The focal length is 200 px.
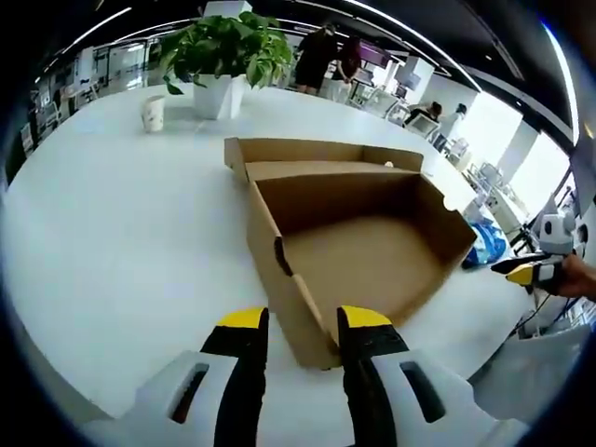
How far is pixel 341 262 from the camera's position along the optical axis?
9.24 inches

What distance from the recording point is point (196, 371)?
48mm

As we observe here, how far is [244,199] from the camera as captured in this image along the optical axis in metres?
0.268

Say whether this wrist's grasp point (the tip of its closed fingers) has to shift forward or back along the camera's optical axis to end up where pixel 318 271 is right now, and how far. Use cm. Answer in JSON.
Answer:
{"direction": "forward", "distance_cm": 9.4}

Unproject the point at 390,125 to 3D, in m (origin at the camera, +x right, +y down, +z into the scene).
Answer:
(0.482, -0.546, 0.940)

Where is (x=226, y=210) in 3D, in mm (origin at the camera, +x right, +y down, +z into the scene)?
(-104, -14, 246)

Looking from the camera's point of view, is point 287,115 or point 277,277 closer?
point 277,277

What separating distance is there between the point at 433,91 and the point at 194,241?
7.063m

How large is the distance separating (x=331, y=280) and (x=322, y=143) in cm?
24.5

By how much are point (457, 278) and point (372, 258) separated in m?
0.206

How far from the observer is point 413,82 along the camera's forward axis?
8.893 feet

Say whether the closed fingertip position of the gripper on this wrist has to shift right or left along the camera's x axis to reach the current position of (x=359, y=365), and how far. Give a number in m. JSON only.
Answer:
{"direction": "right", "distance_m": 0.023}

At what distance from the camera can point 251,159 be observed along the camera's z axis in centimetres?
29.4

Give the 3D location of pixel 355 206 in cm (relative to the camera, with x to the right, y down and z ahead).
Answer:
(7.3, -2.3, 28.0)

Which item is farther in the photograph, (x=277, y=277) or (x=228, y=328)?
(x=277, y=277)

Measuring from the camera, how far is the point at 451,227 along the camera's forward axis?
0.257 m

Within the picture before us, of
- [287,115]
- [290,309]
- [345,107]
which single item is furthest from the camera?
[345,107]

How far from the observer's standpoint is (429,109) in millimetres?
2122

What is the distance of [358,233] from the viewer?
10.93 inches

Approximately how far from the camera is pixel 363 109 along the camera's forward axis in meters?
2.156

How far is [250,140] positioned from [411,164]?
28.2cm

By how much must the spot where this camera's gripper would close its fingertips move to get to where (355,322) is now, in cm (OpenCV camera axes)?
(2.7, -0.1, -3.8)

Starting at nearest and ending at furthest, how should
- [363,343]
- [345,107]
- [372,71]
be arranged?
[363,343] < [345,107] < [372,71]

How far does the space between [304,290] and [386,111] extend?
2.835m

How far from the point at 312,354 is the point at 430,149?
1.180 meters

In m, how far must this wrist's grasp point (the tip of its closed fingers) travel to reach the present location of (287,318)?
0.031

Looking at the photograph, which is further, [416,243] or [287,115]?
[287,115]
